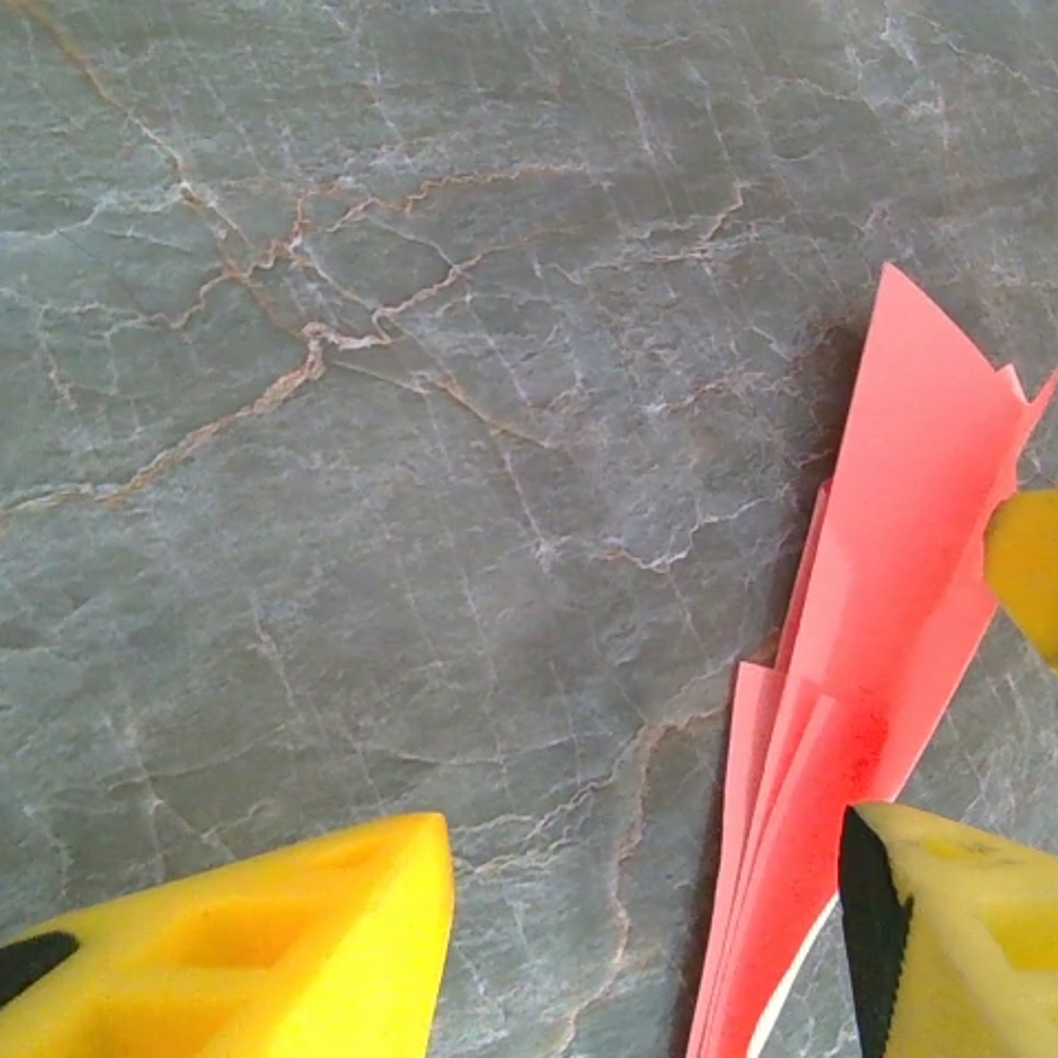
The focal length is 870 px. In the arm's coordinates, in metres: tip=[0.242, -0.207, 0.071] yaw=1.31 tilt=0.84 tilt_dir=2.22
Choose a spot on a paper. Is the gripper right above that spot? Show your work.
Paper: pixel (893, 605)
Spot straight below the gripper: (436, 794)
Gap right in the image: about 0.110 m
Gap up in the image: about 0.037 m
Image right, in the arm's axes = (cos(yaw), sin(yaw)) = (cos(1.31), sin(1.31)) = (0.258, 0.966)
Image up, in the arm's axes = (-sin(yaw), cos(yaw)) = (-0.966, 0.258)
Move = gap right * image right + gap up * image up = 0.110 * (0.258, 0.966) + 0.037 * (-0.966, 0.258) = (-0.007, 0.116) m
New position = tip + move = (0.242, -0.207) + (-0.007, 0.116) = (0.235, -0.091) m
Distance to move = sqrt((-0.007)^2 + 0.116^2) = 0.116 m
Lined up (within 0.02 m)? 0.116 >= 0.02, so no
